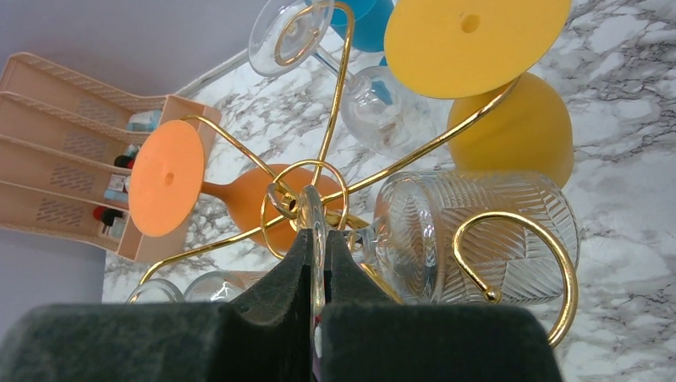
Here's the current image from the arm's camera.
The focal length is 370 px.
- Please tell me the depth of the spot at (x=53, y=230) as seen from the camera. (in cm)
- Roughly 79.0 cm from the viewpoint.
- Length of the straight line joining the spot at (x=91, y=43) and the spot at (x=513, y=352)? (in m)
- ~0.918 m
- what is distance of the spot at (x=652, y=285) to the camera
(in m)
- 0.360 m or so.
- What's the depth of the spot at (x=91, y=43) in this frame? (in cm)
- Roughly 72.9 cm.
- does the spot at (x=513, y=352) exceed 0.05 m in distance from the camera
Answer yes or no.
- No
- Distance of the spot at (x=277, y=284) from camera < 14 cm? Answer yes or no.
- Yes
